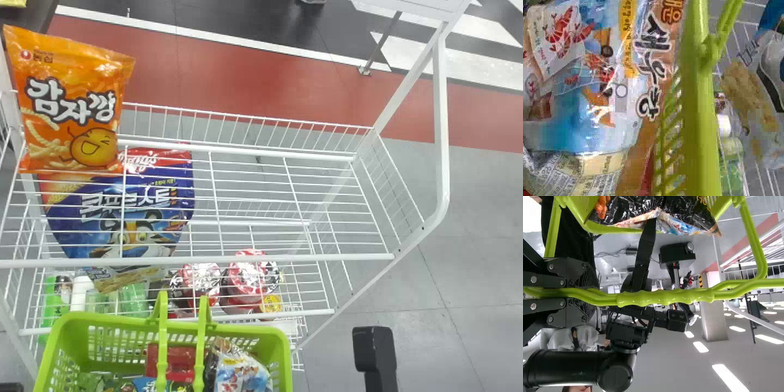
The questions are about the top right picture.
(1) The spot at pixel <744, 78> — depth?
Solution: About 53.4 centimeters.
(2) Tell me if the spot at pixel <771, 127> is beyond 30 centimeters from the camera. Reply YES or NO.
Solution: YES.
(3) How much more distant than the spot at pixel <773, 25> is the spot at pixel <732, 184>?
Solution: About 22.8 centimeters.
